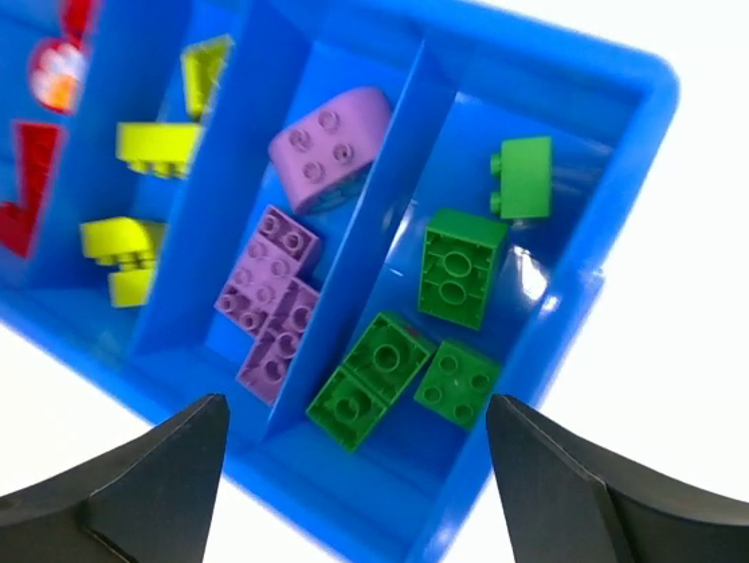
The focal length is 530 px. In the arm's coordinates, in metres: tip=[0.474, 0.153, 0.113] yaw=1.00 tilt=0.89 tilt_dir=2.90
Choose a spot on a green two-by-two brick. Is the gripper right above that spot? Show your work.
Green two-by-two brick: at (391, 352)
Spot straight below the gripper: (442, 368)
Offset right in the picture ~ -0.028 m
Offset up in the picture ~ 0.006 m
Picture right, in the arm's axes = (cos(yaw), sin(yaw)) = (cos(1.00), sin(1.00)) = (0.540, 0.841)
Picture up, in the arm's axes = (-sin(yaw), cos(yaw)) = (-0.841, 0.540)
Move = offset right * picture right + offset up * picture up = -0.028 * (0.540, 0.841) + 0.006 * (-0.841, 0.540) = (-0.020, -0.020) m
Target = tip + move = (0.474, 0.153) + (-0.020, -0.020) = (0.454, 0.133) m
Distance to move = sqrt((-0.020)**2 + (-0.020)**2) = 0.028 m
Lined up (within 0.02 m)? 0.028 >= 0.02, so no
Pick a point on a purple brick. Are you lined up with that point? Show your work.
Purple brick: at (320, 153)
Spot straight below the gripper: (442, 368)
Offset right in the picture ~ -0.050 m
Offset up in the picture ~ 0.097 m
Picture right, in the arm's axes = (cos(yaw), sin(yaw)) = (cos(1.00), sin(1.00)) = (0.540, 0.841)
Picture up, in the arm's axes = (-sin(yaw), cos(yaw)) = (-0.841, 0.540)
Move = offset right * picture right + offset up * picture up = -0.050 * (0.540, 0.841) + 0.097 * (-0.841, 0.540) = (-0.109, 0.010) m
Target = tip + move = (0.474, 0.153) + (-0.109, 0.010) = (0.365, 0.163) m
Distance to move = sqrt((-0.109)**2 + 0.010**2) = 0.109 m
Lined up (within 0.02 m)? 0.109 >= 0.02, so no
